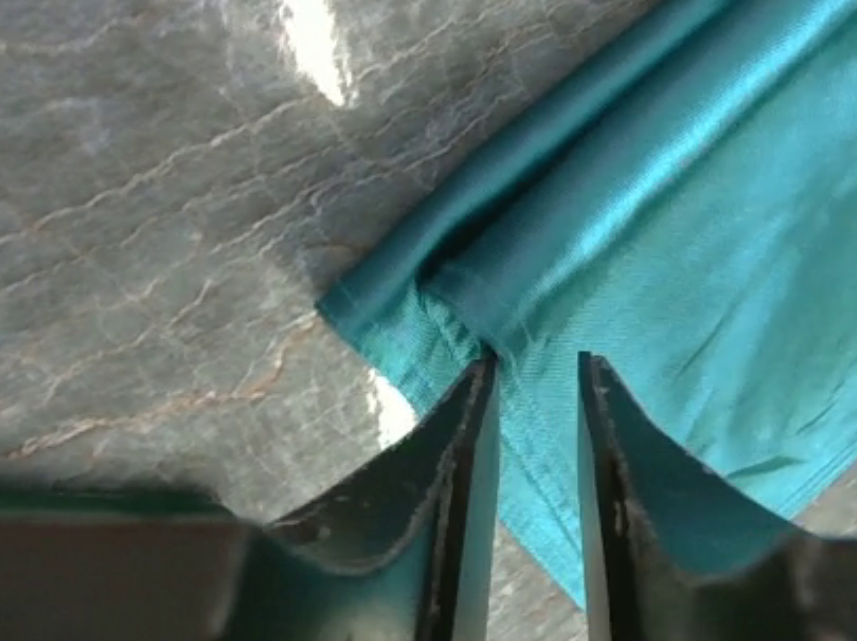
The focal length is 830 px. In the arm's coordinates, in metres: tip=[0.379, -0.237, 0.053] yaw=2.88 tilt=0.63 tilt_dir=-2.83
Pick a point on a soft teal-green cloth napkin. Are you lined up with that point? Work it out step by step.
Soft teal-green cloth napkin: pixel (794, 202)
Going straight down, the gripper lands at: (467, 303)
Offset right in the image ≈ 0.110 m
Offset up in the image ≈ -0.014 m (measured in the arm's xy plane; from this camera angle, the point appears above the landing spot)
Image right, in the arm's axes = (cos(yaw), sin(yaw)) = (cos(2.88), sin(2.88)) = (-0.966, 0.259)
Image up, in the arm's axes = (-sin(yaw), cos(yaw)) = (-0.259, -0.966)
Move = offset right × image right + offset up × image up = 0.110 × (-0.966, 0.259) + (-0.014) × (-0.259, -0.966) = (-0.103, 0.042) m
Goal = tip + move = (0.379, -0.237) + (-0.103, 0.042) = (0.276, -0.195) m
Distance to move = √((-0.103)² + 0.042²) = 0.111 m
Lined up (within 0.02 m)? 0.111 ≥ 0.02, so no
